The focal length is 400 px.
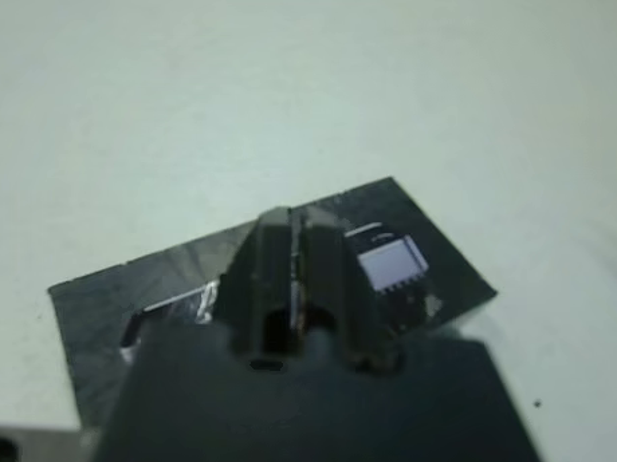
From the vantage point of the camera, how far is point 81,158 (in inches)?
5.54

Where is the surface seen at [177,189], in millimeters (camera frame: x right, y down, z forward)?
(-46, -15, 139)

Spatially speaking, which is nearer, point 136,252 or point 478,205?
point 136,252

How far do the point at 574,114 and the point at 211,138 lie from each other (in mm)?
178

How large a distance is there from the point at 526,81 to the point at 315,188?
145 mm

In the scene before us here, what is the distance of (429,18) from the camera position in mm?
247

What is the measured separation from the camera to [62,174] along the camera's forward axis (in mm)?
135

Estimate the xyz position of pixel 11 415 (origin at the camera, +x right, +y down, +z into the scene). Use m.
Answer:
(-0.072, 0.045, 0.089)

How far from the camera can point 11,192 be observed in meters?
0.128

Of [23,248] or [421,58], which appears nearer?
[23,248]

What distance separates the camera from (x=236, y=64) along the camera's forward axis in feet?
0.622

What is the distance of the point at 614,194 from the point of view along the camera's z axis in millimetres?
172

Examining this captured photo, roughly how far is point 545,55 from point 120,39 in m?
0.230

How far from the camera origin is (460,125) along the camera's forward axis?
18.6cm

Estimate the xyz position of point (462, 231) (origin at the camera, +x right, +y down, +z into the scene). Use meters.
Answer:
(0.056, 0.000, 0.147)

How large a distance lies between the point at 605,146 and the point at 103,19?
0.247 m

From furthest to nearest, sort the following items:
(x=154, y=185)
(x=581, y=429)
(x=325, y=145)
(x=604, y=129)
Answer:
(x=604, y=129), (x=325, y=145), (x=154, y=185), (x=581, y=429)

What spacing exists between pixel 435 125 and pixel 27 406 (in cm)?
18.0

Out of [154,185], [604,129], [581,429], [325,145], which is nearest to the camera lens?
[581,429]

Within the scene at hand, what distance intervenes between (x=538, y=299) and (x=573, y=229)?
4.1 cm

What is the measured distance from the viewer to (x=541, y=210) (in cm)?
15.9

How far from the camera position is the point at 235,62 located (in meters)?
0.190

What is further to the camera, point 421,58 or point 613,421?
point 421,58
